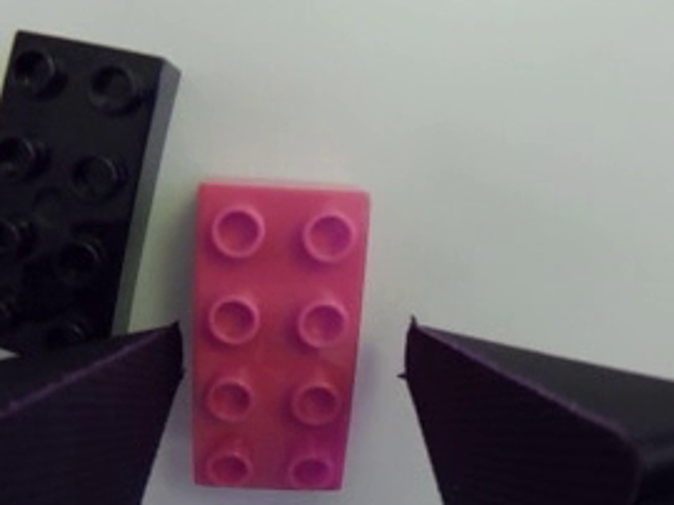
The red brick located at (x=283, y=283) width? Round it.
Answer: Approximately 4 centimeters.
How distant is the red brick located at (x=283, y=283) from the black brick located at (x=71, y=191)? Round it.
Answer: 5 centimeters
